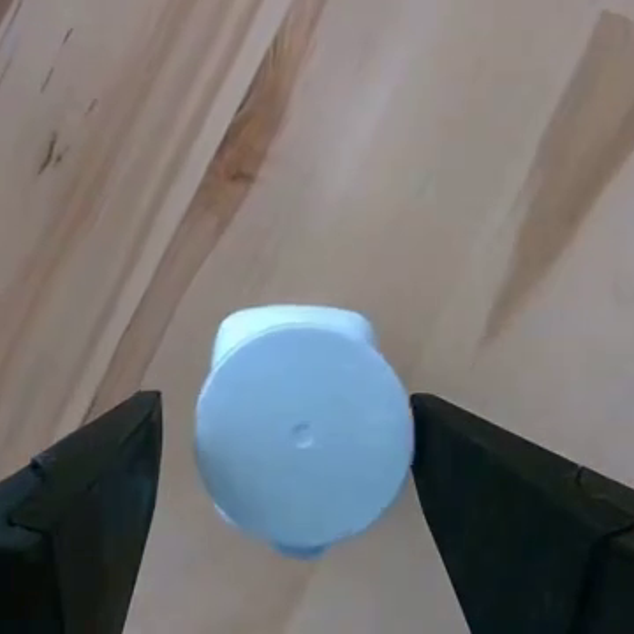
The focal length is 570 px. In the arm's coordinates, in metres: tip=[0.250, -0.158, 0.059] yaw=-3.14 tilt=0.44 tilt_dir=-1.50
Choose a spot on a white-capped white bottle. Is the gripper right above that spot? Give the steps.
White-capped white bottle: pixel (305, 432)
Spot straight below the gripper: (296, 420)
Offset right in the picture ≈ 0.001 m
Offset up in the picture ≈ -0.001 m
Picture right, in the arm's axes = (cos(yaw), sin(yaw)) = (cos(-3.14), sin(-3.14)) = (-1.000, -0.002)
Picture up, in the arm's axes = (-sin(yaw), cos(yaw)) = (0.002, -1.000)
Move = offset right · picture right + offset up · picture up = 0.001 · (-1.000, -0.002) + (-0.001) · (0.002, -1.000) = (-0.001, 0.001) m
New position = tip + move = (0.250, -0.158) + (-0.001, 0.001) = (0.249, -0.157) m
Distance to move = √((-0.001)² + 0.001²) = 0.001 m
Lined up (within 0.02 m)? 0.001 < 0.02, so yes
